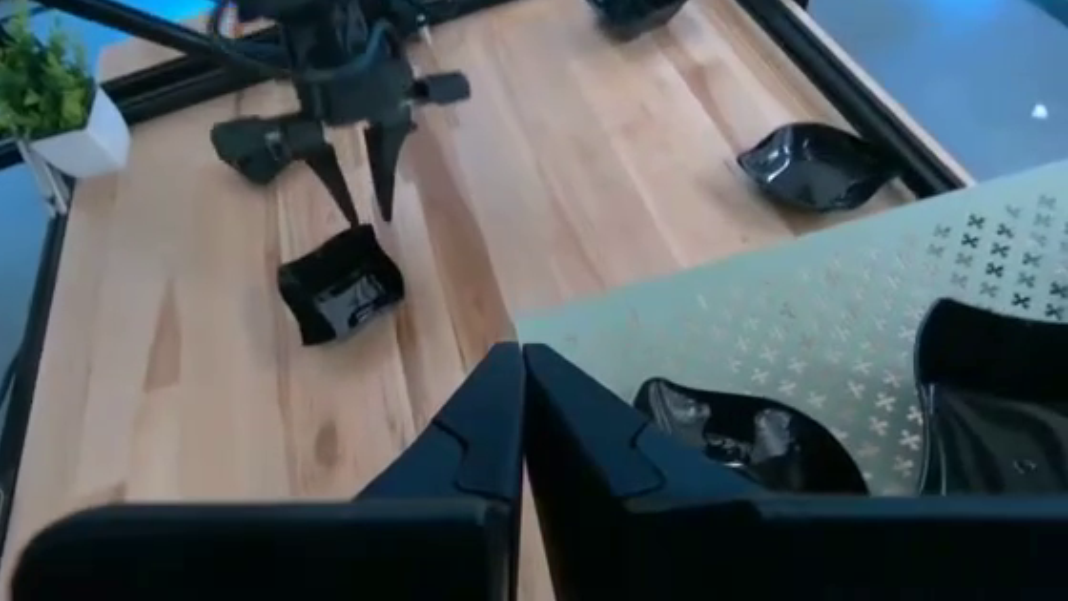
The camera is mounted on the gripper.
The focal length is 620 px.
how wide the glossy black dish near (815,166) is? 8.7 cm
Which is nearer in depth, the glossy black dish near (815,166) or the pale green perforated board? the pale green perforated board
What's the length of the vector from the pale green perforated board near (786,323) to the glossy black dish near (815,166)? 26.2 cm
